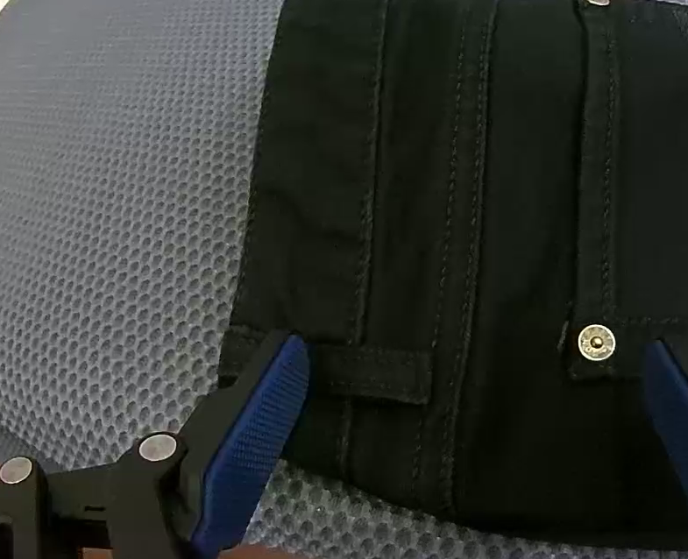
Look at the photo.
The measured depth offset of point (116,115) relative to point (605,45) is 10.5 cm.
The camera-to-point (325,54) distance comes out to 15.0 cm.
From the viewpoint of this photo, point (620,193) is 13.0 cm away.
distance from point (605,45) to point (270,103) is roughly 10.3 cm
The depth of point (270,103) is 14.9 cm.
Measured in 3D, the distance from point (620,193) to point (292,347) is 9.5 cm.
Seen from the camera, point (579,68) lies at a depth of 13.7 cm.
